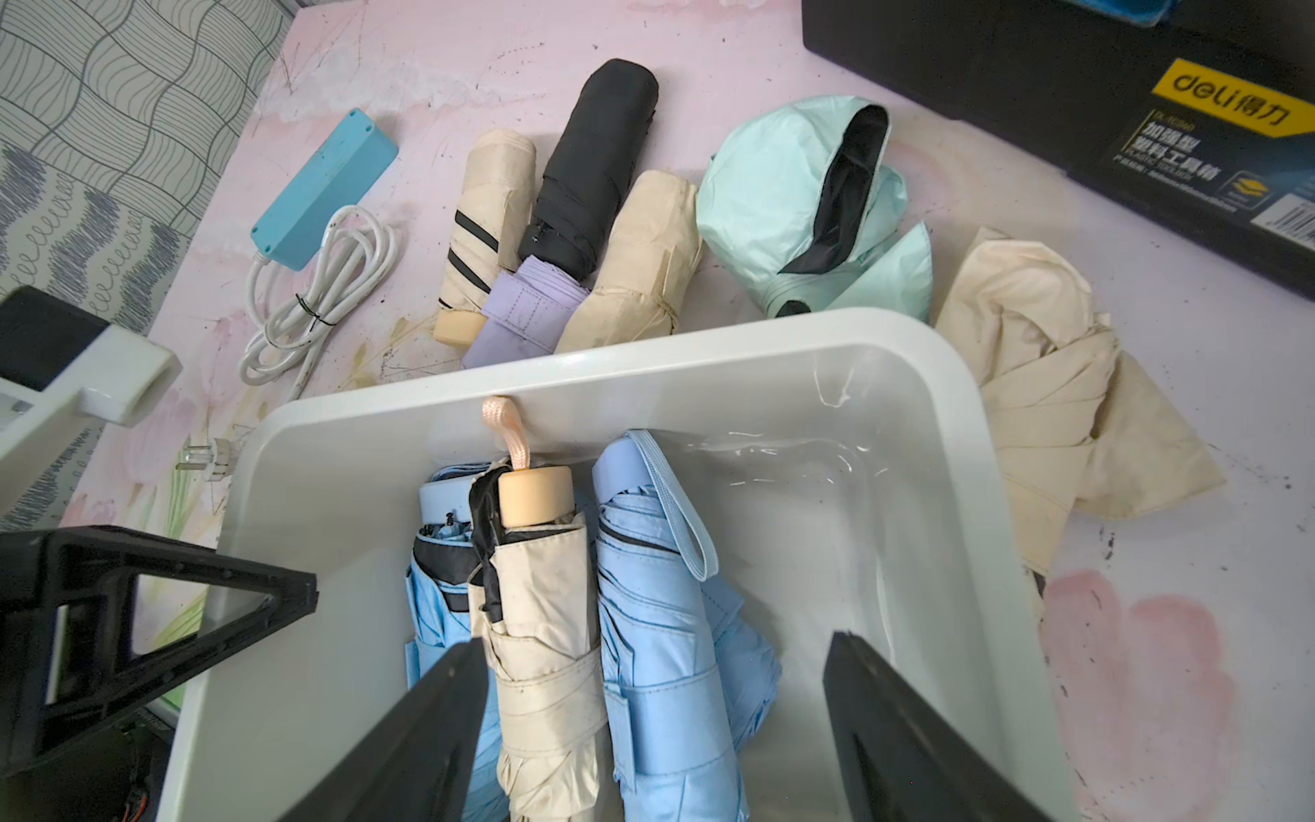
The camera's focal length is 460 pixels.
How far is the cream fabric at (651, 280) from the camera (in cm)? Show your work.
Real size ~ 5.4 cm
Endpoints: (604, 258), (683, 295)
Size in pixels = sqrt((683 - 604)**2 + (295 - 258)**2) = 87 px
Distance from the camera = focal length * real size / size in pixels = 460 * 5.4 / 87 = 28.6 cm
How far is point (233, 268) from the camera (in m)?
0.502
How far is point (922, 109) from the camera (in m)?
0.312
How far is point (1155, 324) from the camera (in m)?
0.244
